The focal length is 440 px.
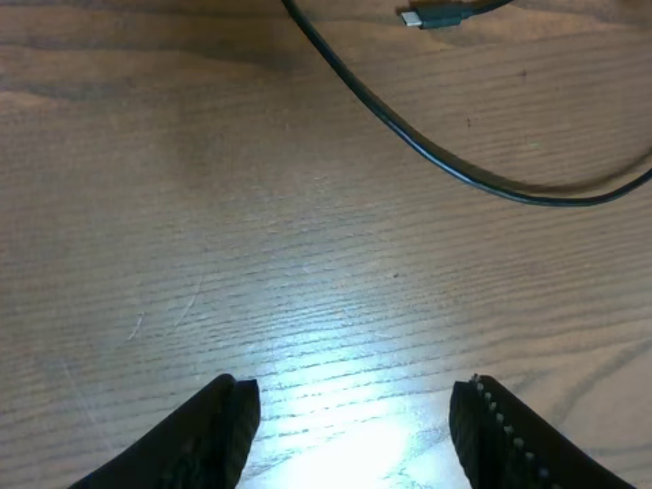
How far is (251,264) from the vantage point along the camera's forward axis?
211 mm

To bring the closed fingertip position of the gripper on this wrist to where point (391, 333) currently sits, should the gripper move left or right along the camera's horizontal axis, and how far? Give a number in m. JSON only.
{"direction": "right", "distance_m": 0.029}

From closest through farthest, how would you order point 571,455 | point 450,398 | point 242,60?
point 571,455 → point 242,60 → point 450,398

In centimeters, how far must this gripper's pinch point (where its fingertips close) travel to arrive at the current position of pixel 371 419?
15.1

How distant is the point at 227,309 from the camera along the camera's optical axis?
21.2 centimetres

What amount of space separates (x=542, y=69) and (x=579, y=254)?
10.2 centimetres

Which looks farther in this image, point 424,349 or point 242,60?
point 424,349

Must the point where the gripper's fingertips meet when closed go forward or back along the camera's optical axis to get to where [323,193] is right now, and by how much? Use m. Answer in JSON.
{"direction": "forward", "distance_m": 0.116}

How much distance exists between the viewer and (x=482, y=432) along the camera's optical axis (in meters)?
0.083

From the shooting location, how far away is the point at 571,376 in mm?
247

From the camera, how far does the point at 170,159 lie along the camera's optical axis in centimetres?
19.9

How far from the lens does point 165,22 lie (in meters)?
0.191

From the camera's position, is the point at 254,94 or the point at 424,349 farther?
the point at 424,349

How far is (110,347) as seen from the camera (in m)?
0.207

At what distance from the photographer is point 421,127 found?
213mm

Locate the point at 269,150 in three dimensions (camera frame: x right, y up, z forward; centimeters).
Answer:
(-2.5, 4.3, 20.4)

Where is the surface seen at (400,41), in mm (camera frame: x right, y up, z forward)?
(35, 96, 205)

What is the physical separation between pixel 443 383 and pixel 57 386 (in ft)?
0.615

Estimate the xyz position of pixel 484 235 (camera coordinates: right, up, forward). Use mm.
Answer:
(83, 5, 226)

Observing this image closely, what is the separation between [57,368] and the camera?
8.08 inches

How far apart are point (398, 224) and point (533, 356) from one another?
112mm

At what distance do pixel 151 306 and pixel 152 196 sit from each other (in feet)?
0.165

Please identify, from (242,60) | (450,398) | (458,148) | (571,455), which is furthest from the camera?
(450,398)

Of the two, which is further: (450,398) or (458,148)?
(450,398)

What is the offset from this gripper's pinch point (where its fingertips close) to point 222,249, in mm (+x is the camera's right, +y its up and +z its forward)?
(-53, 32, 113)

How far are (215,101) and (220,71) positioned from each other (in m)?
0.013
